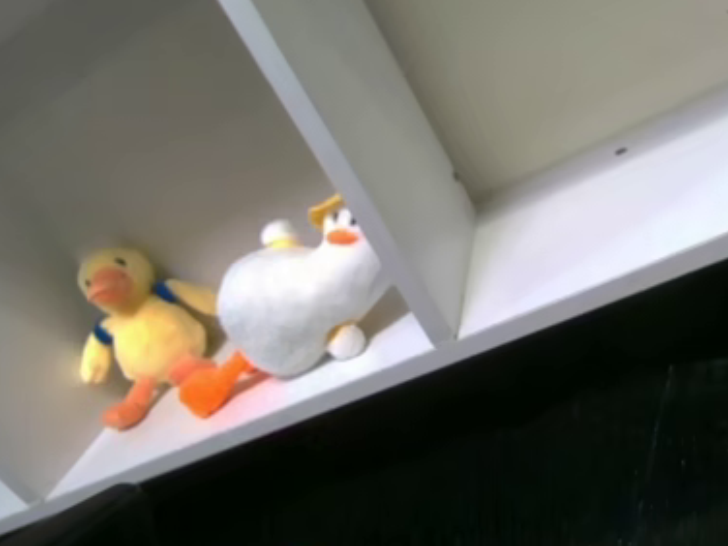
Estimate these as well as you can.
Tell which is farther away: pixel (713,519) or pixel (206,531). Pixel (206,531) is deeper.
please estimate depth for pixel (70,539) About 8.1 cm.
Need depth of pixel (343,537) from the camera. About 38.2 cm from the camera.
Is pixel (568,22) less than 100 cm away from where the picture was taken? yes
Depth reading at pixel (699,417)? Roughly 29.9 cm from the viewpoint.
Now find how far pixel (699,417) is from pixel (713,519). 6.4 cm or so.
